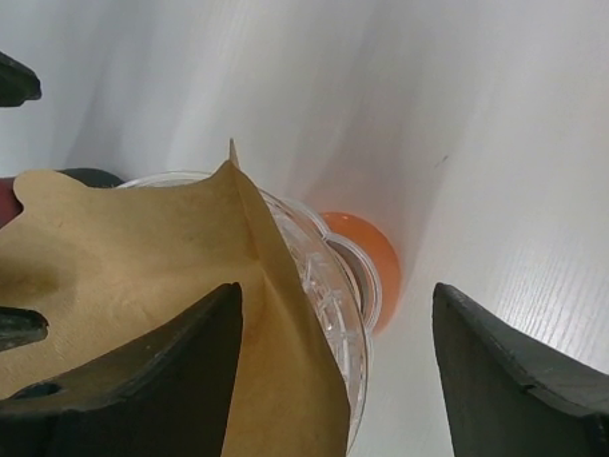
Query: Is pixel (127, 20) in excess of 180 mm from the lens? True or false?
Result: True
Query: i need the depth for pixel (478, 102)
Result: Its depth is about 32.1 cm.
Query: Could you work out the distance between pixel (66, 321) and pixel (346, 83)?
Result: About 25.1 cm, straight-line.
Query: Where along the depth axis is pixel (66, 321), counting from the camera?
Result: Around 14.2 cm.
